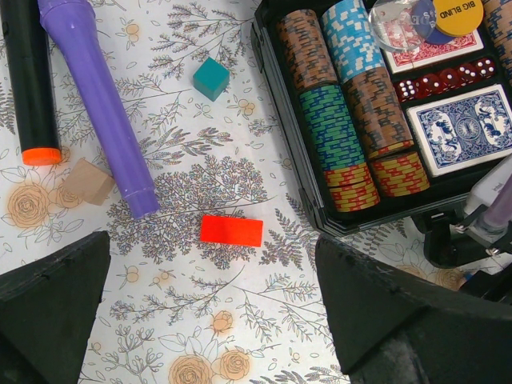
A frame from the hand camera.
Query: What is the true length of the red block at pixel (x=230, y=230), not its size in pixels, in centimetres? Round it.
Result: around 6 cm
Query: Teleop here, how wide is the beige block at pixel (x=87, y=181) so I can set the jaws, in centimetres? Round it.
Result: About 4 cm across.
Query: Hey, how wide's the teal block at pixel (x=211, y=78), in centimetres? Round it.
Result: Just about 3 cm.
Query: What distance separates the red block at pixel (x=230, y=230) from the purple cylinder at pixel (x=98, y=96), in centimetres? Round it.
Result: About 17 cm apart.
Query: distance from the beige block at pixel (x=87, y=181) to the teal block at pixel (x=211, y=78), in centimetres? Round it.
Result: The distance is about 15 cm.
